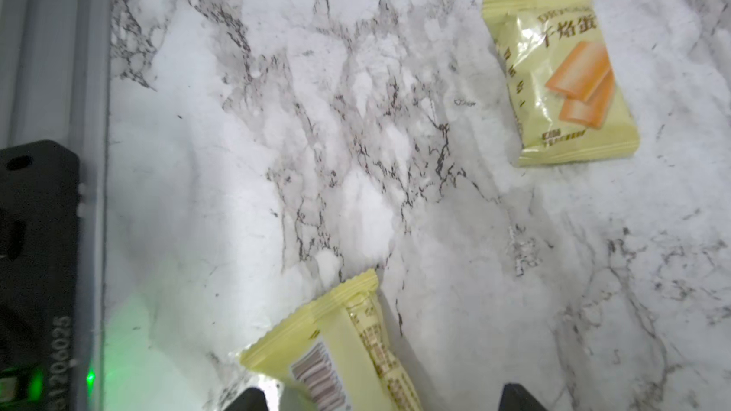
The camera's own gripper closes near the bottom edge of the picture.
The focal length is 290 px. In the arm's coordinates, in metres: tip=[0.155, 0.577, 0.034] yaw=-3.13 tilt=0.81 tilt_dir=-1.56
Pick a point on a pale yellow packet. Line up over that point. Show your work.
Pale yellow packet: pixel (574, 120)
Going straight down, the gripper lands at: (385, 406)
Gap right in the image ≈ 0.079 m
Gap up in the image ≈ 0.102 m
Image right, in the arm's axes = (cos(yaw), sin(yaw)) = (cos(-3.13), sin(-3.13)) = (-1.000, -0.012)
Image up, in the arm's axes = (-sin(yaw), cos(yaw)) = (0.012, -1.000)
Move = gap right × image right + gap up × image up = 0.079 × (-1.000, -0.012) + 0.102 × (0.012, -1.000) = (-0.078, -0.103) m
New position = tip + move = (0.155, 0.577) + (-0.078, -0.103) = (0.077, 0.474) m
Distance to move = √((-0.078)² + (-0.103)²) = 0.129 m
Lined up already (within 0.02 m)? 0.129 ≥ 0.02, so no
